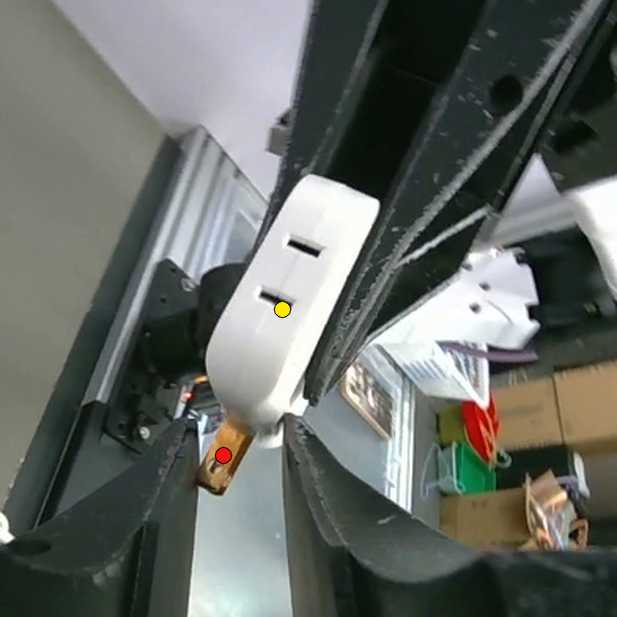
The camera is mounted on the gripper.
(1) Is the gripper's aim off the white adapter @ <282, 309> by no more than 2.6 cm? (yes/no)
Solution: no
